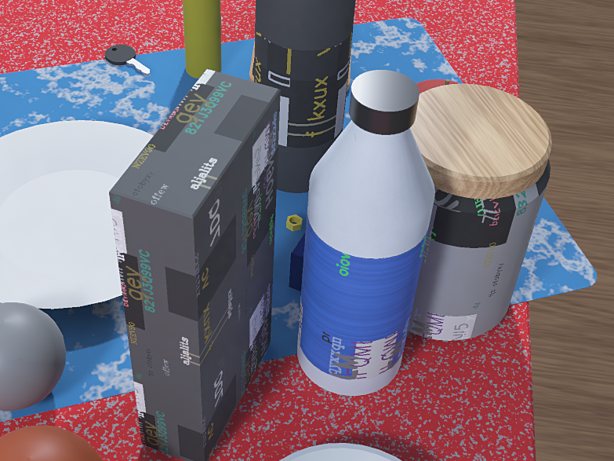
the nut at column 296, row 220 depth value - 24 inches.
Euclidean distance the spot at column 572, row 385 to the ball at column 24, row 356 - 53 inches.
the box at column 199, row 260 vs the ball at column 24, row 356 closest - The box.
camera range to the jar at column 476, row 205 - 19 inches.
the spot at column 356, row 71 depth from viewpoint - 29 inches.
